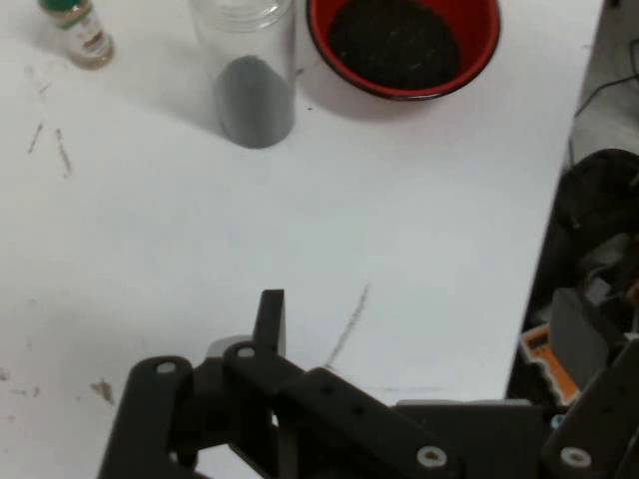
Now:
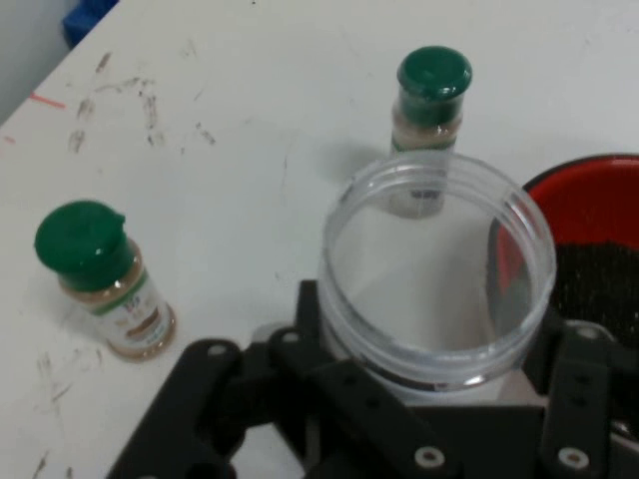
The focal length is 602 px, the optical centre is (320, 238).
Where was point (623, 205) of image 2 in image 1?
out of view
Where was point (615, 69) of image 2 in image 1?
out of view
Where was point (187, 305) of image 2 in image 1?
[119, 35]
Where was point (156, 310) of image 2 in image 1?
[100, 31]
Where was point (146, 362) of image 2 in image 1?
[96, 70]
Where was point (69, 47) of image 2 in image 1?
out of view
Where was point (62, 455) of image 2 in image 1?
[50, 123]
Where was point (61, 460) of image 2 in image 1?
[50, 126]
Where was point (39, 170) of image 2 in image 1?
out of view
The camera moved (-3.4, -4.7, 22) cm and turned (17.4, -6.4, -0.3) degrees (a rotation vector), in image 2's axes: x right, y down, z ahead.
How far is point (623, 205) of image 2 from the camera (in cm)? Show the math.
In image 1: out of view, so can't triangulate
Depth ≈ 32.6 cm
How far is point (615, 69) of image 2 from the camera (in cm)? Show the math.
In image 1: out of view, so can't triangulate
Depth ≈ 43.6 cm
